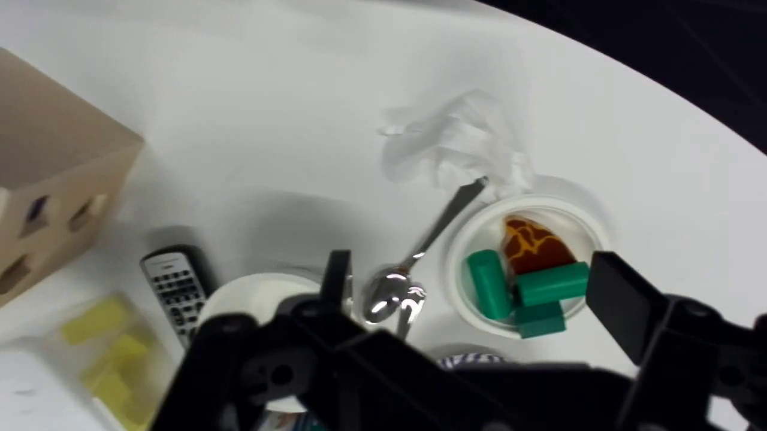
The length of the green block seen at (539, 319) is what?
40 mm
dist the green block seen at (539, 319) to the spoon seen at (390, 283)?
139 mm
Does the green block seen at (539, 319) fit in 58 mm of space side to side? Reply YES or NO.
YES
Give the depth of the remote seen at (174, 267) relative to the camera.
417 mm
